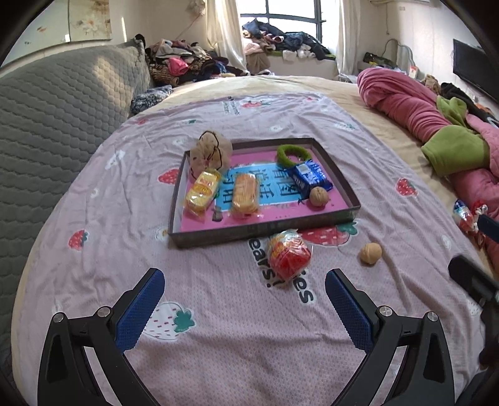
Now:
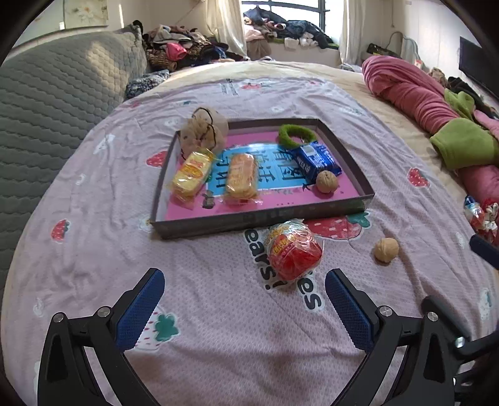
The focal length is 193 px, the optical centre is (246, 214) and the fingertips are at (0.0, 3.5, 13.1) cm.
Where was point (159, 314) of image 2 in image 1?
[178, 310]
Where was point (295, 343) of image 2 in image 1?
[292, 330]
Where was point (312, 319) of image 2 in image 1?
[305, 310]
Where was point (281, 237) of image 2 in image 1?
[278, 244]
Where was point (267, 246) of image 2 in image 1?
[267, 252]
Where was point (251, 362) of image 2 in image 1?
[256, 346]
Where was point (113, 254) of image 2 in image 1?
[133, 261]
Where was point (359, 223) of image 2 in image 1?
[347, 231]
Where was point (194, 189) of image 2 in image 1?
[205, 205]
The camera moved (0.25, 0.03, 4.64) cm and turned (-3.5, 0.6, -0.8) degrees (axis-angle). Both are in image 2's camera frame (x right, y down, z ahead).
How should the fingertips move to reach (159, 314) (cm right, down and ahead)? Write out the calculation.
Match in image 1: (178, 310)
Lens distortion: too large to triangulate
Depth by eye ≈ 17.0 cm
Right of the camera ≈ -9.2 cm
Down from the camera ≈ 10.6 cm
From the fingertips = (right, down, depth) - fingertips = (-9.2, 10.6, 17.0) - (0.0, 3.5, 13.1) = (-9.2, 7.1, 3.9) cm
If I closed now, would that point be between the fingertips? no
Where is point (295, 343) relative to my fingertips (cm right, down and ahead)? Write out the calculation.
Match in image 1: (292, 330)
Lens distortion: too large to triangulate
Depth by eye ≈ 14.5 cm
Right of the camera ≈ 4.5 cm
Down from the camera ≈ 11.9 cm
From the fingertips = (right, down, depth) - fingertips = (4.5, 11.9, 14.5) - (0.0, 3.5, 13.1) = (4.5, 8.4, 1.4) cm
If I closed now, would that point be between the fingertips? no
